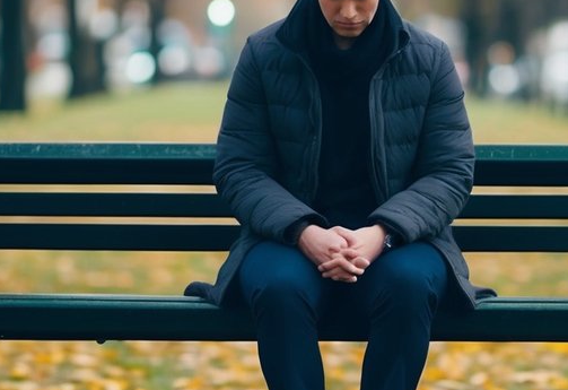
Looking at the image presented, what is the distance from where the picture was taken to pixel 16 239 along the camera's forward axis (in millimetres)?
4993

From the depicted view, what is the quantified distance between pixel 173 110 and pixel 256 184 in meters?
33.9

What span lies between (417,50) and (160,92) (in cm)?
5284

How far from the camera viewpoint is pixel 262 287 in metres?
4.42

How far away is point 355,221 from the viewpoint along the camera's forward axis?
15.4 ft

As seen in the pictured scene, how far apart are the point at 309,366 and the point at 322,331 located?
0.25 meters

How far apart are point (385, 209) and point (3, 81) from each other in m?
27.7

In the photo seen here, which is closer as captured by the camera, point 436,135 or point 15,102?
point 436,135

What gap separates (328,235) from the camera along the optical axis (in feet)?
14.6

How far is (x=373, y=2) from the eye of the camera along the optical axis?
454 cm

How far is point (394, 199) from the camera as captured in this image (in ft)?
14.9

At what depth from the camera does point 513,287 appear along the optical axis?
10532 mm

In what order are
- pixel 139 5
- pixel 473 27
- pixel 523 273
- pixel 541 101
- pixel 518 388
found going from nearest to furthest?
pixel 518 388 → pixel 523 273 → pixel 541 101 → pixel 473 27 → pixel 139 5

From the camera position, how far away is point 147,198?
504 centimetres

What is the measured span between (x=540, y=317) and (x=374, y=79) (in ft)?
2.45

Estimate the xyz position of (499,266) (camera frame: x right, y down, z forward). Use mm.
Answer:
(1445, 477, 11849)

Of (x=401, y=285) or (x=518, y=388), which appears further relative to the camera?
(x=518, y=388)

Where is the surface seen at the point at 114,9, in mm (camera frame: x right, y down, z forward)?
(-5090, -5572, 53554)

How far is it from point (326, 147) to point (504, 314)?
2.11 ft

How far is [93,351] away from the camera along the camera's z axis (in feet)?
27.3

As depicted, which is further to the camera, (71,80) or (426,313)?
(71,80)

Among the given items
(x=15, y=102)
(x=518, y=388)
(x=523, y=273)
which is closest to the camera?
(x=518, y=388)

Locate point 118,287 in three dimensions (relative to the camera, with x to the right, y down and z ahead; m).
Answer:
(-0.99, 0.55, 10.66)
